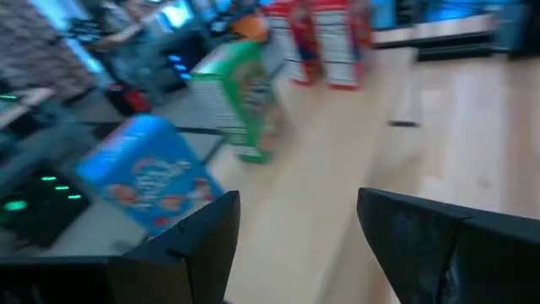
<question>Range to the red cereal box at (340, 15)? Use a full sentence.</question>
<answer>The red cereal box at (340, 15) appears at a camera distance of 30.2 centimetres.</answer>
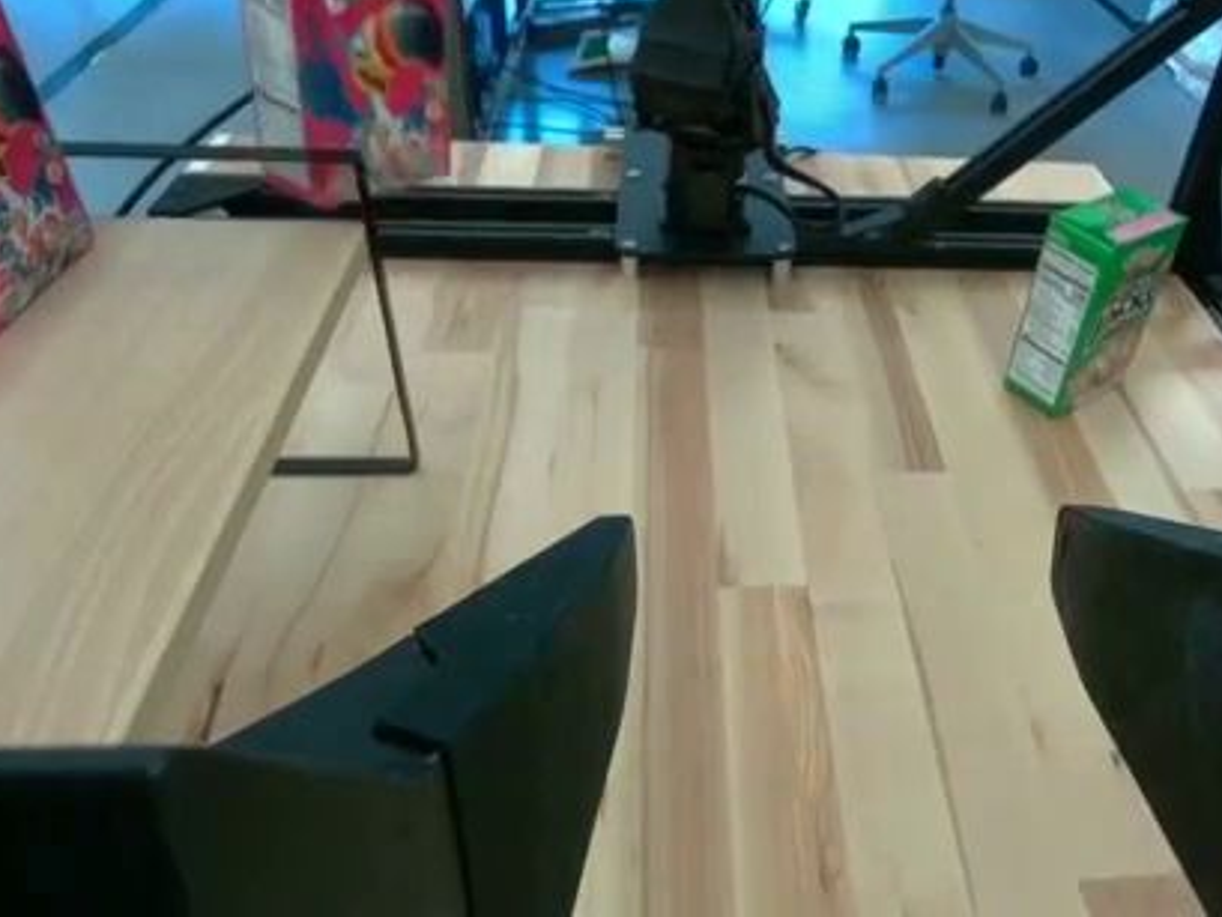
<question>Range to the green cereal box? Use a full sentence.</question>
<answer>The green cereal box appears at a camera distance of 52.6 centimetres.</answer>
